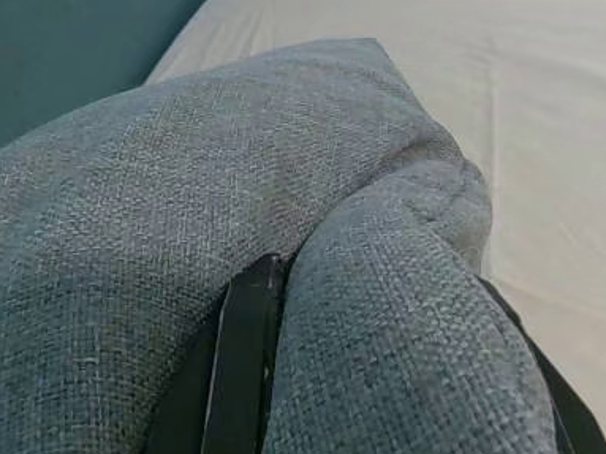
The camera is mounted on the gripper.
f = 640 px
* **the surface at (225, 298) / the surface at (165, 106) distance:** 4.7 centimetres
* **the surface at (510, 138) / the surface at (328, 374) distance:** 48.4 centimetres
* **the surface at (41, 415) / the surface at (513, 208) distance:** 43.5 centimetres
* **lens-to-surface at (41, 415) distance:** 7.3 centimetres
* **the surface at (157, 234)-to-surface at (513, 208) depth gap:** 37.1 centimetres
* **measured depth of the surface at (328, 374):** 6.9 centimetres
* **which nearer the surface at (165, 106) or the surface at (510, 138):** the surface at (165, 106)
